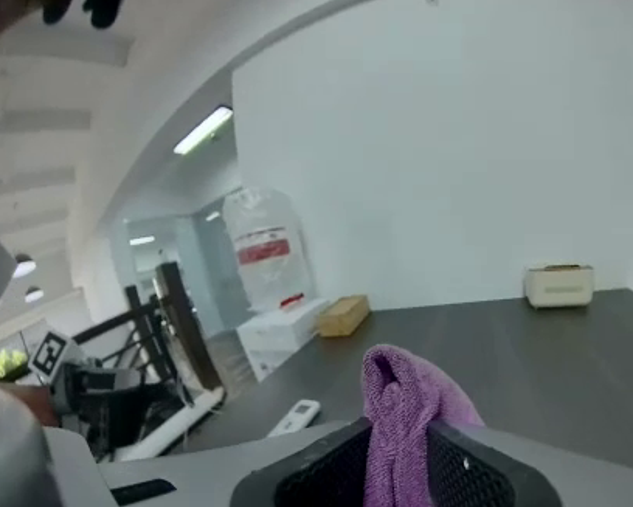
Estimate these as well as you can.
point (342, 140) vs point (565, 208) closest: point (565, 208)
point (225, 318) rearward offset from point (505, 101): 3635 millimetres
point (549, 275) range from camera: 444 millimetres
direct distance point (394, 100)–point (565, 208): 729 millimetres
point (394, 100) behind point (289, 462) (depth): 748 millimetres
